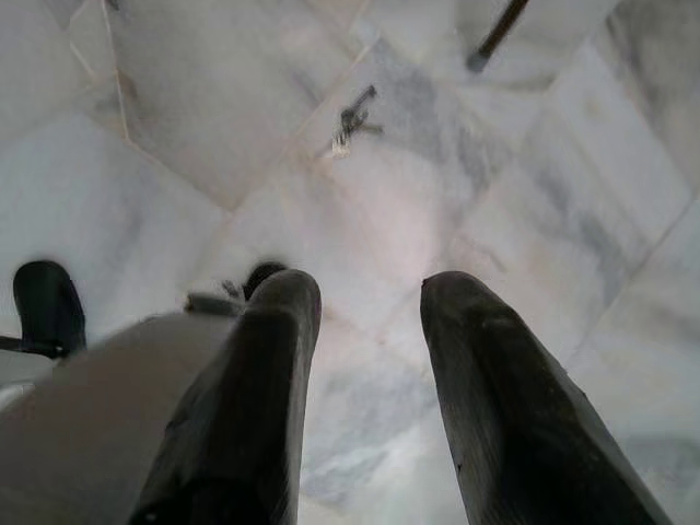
Estimate depth: the spot at pixel x=409, y=481. Report lengths in centimetres. about 68.4 centimeters
what's the gap in depth from the spot at pixel x=34, y=176 to the spot at pixel x=527, y=103
Report lengths in centimetres. about 9.8 centimeters
Guess how far the spot at pixel x=389, y=213 is from the lens. Report lengths in centimetres. about 66.9 centimeters
distance from camera to the spot at pixel x=98, y=141? Report lengths in centimetres. about 60.7 centimeters
Between the spot at pixel x=98, y=141 and the spot at pixel x=389, y=213, how far is it? Report lengths in centimetres. about 42.2 centimeters
Depth of the spot at pixel x=340, y=496 from the viewer? Report lengths in centimetres. about 66.7 centimeters
How far off is the spot at pixel x=400, y=132 from the spot at pixel x=527, y=103? Report lengths in centimetres. about 21.4 centimeters
Estimate the distance between the camera and the spot at pixel x=400, y=132. Report lengths in centimetres. about 66.8 centimeters
